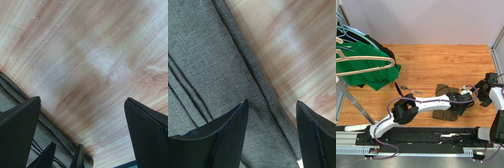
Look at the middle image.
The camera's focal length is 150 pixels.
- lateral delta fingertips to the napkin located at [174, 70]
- 8.9cm to the left.
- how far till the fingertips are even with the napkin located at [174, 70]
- Something like 1.7cm.
